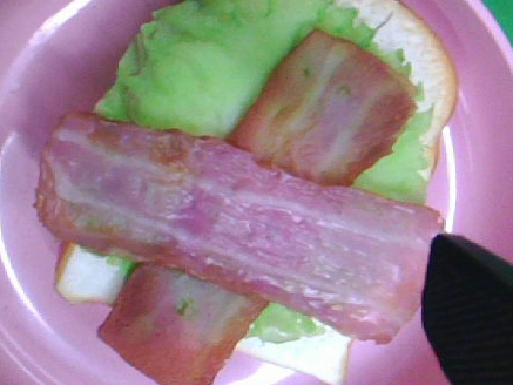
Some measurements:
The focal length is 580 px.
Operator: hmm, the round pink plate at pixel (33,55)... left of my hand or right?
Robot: left
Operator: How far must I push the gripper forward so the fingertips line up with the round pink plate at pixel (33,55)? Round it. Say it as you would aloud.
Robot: eight centimetres
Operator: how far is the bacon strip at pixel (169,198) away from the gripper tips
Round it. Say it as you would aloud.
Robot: six centimetres
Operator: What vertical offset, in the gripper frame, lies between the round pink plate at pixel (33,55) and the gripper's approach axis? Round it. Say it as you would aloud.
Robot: up: three centimetres
